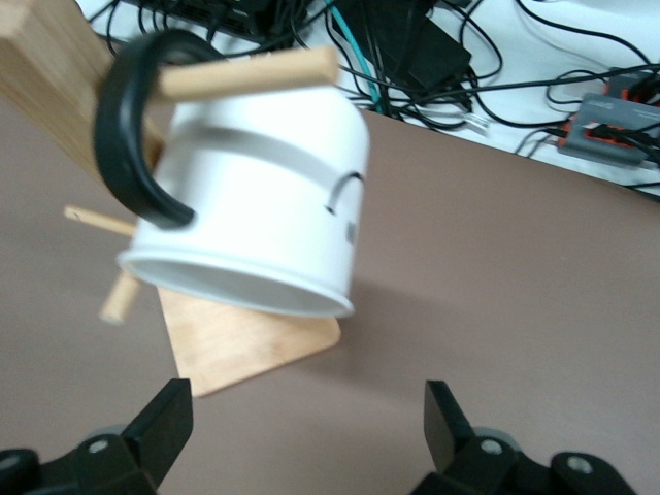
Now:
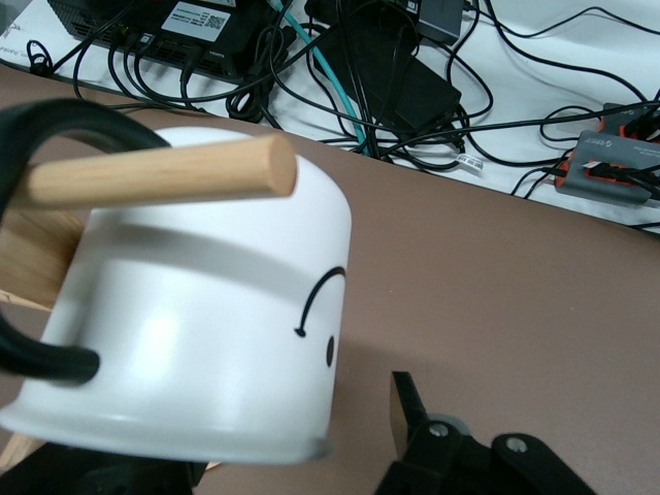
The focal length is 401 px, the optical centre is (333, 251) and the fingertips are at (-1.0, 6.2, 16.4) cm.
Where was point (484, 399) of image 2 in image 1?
[478, 334]
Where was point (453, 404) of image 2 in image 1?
[450, 338]
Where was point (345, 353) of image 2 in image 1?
[358, 292]
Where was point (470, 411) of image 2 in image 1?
[465, 344]
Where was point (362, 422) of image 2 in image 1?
[372, 352]
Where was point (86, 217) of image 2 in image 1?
[167, 131]
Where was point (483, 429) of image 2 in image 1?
[475, 360]
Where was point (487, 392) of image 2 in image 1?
[481, 328]
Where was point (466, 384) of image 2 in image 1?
[463, 321]
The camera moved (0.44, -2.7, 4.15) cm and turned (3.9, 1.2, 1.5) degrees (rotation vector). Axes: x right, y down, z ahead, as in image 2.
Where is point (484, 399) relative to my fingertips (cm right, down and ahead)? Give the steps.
In image 1: (478, 334)
Lens distortion: small
Without the rotation = (478, 334) rotated by (-3.9, -1.2, -1.5) degrees = (473, 358)
Shift in y = 358 - 399 = -41 px
Pixels from centre = 358 - 251 = 107 px
Depth = (focal length × move down - pixels from centre × move ahead) / shift = (401 × (-2.7) - 107 × 4.15) / (-41) = (-1082.7 - 444.05) / (-41) = -1526.75 / (-41) = 37.2 cm
Right of the camera ≈ 14.1 cm
Down from the camera ≈ 13.8 cm
From the fingertips = (right, down, depth) - fingertips = (14.1, 13.8, 37.2) - (-1.0, 6.2, 16.4) = (15.1, 7.6, 20.8) cm
If I closed now, would that point be between the fingertips? no
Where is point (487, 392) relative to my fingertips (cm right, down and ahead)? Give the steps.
In image 1: (481, 328)
Lens distortion: small
Without the rotation = (481, 328) rotated by (-3.9, -1.2, -1.5) degrees = (476, 352)
Shift in y = 352 - 392 = -40 px
Pixels from centre = 352 - 251 = 101 px
Depth = (focal length × move down - pixels from centre × move ahead) / shift = (401 × (-2.7) - 101 × 4.15) / (-40) = (-1082.7 - 419.15) / (-40) = -1501.85 / (-40) = 37.5 cm
Right of the camera ≈ 14.5 cm
Down from the camera ≈ 13.3 cm
From the fingertips = (right, down, depth) - fingertips = (14.5, 13.3, 37.5) - (-1.0, 6.2, 16.4) = (15.5, 7.1, 21.1) cm
If I closed now, would that point be between the fingertips? no
